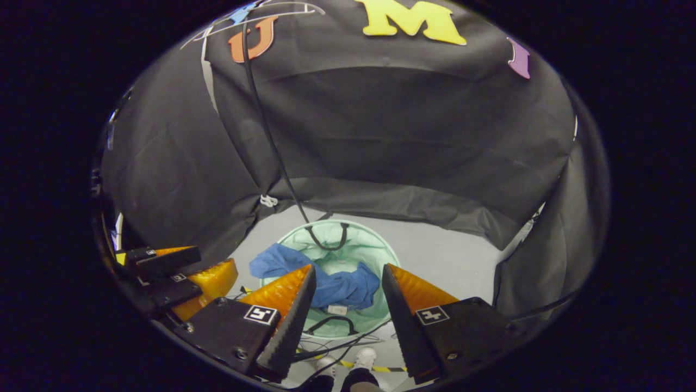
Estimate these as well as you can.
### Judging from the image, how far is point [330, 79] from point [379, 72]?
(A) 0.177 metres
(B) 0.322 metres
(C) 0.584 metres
(A)

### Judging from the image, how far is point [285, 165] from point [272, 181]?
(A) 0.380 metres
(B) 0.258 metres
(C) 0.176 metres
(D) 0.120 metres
(C)

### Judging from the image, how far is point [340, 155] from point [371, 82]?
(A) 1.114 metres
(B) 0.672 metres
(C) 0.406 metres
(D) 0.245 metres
(C)

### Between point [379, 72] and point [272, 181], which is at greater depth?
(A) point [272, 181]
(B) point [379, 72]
(A)

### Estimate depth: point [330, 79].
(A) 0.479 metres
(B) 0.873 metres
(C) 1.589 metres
(A)

